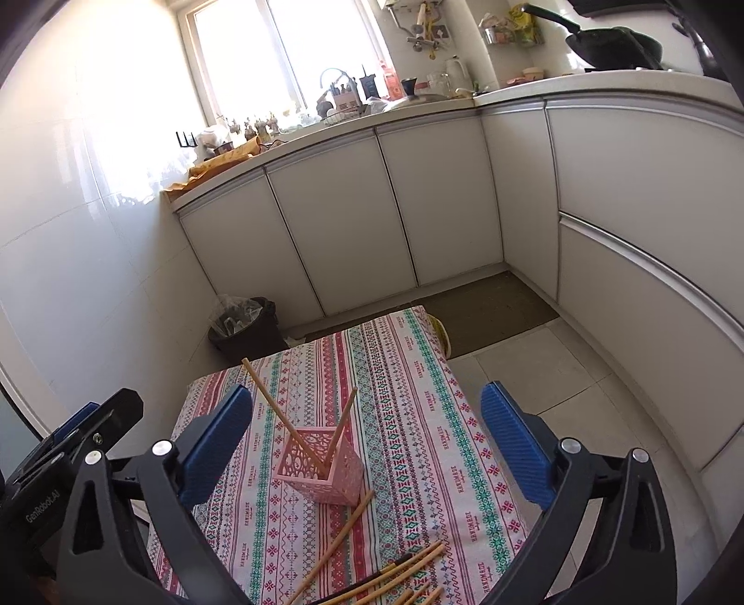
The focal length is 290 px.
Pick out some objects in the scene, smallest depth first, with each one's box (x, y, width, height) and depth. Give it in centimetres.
1. pink plastic pen holder: [273, 427, 91, 79], 28.4 cm
2. black trash bin: [208, 297, 81, 69], 91.8 cm
3. orange cloth: [164, 136, 97, 66], 100.3 cm
4. electric kettle: [444, 55, 29, 36], 101.3 cm
5. brown floor mat: [306, 271, 252, 87], 102.3 cm

